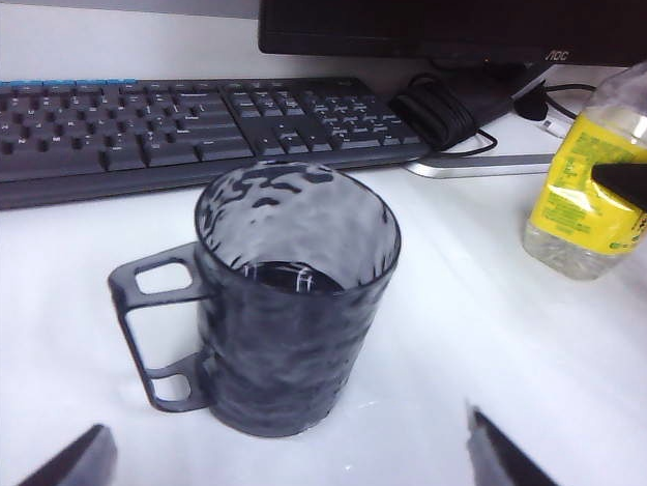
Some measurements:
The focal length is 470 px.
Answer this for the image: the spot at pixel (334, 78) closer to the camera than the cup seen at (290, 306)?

No

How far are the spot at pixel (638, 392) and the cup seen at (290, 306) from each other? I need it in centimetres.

Around 23.0 cm

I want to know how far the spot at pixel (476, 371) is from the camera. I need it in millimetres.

Around 254 mm

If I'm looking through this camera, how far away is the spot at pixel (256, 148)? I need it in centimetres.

Around 34.0 cm

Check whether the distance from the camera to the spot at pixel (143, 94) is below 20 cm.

No

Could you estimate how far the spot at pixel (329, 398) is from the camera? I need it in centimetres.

Around 20.3 cm

